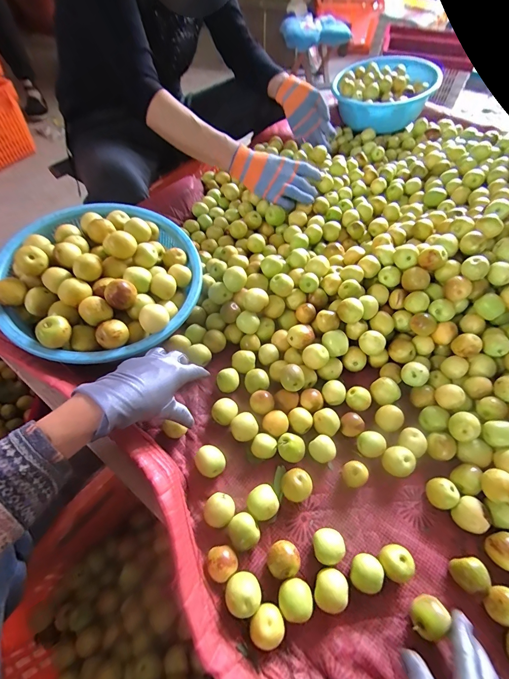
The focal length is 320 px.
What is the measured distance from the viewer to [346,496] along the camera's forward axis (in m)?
0.386

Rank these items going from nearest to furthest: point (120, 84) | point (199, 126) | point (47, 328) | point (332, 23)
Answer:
point (47, 328) → point (199, 126) → point (120, 84) → point (332, 23)

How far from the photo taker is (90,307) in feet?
1.260

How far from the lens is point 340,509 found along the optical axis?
0.379m

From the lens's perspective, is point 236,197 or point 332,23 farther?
point 332,23

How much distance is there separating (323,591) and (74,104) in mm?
989

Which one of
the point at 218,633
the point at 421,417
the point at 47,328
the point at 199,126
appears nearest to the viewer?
the point at 218,633

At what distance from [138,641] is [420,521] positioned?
0.413 m

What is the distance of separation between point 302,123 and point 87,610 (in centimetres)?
103.6

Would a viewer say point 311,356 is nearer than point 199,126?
Yes

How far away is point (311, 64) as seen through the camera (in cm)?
208.3

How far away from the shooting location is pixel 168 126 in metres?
0.598

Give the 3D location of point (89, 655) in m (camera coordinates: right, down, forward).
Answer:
(-0.227, 0.434, 0.438)

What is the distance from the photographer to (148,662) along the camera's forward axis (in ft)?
1.345

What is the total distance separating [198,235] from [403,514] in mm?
552

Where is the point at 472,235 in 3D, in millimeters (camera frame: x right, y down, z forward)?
(313, -150, 458)

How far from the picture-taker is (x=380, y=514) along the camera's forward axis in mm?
375

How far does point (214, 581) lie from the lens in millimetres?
318

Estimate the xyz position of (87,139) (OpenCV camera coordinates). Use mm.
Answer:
(-416, -499, 794)

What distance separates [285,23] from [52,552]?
8.585 ft

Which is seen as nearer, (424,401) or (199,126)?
(424,401)

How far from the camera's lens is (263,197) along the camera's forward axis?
620 millimetres

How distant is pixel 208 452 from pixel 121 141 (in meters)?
0.810
